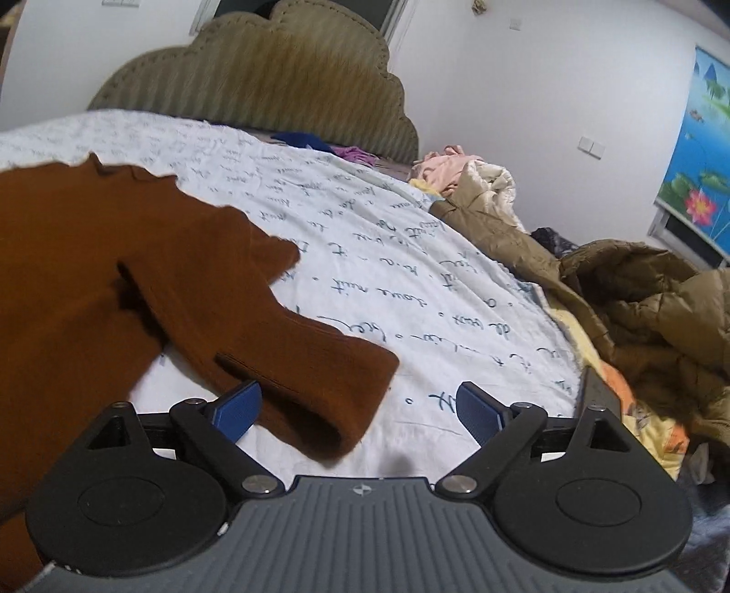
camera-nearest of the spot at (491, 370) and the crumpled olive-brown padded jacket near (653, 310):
The spot at (491, 370).
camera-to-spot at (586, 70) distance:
144.3 cm.
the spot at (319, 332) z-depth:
20.0 cm.
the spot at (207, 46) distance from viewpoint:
100.2 cm.
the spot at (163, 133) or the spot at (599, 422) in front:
The spot at (599, 422).
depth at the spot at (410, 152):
228.5 cm.
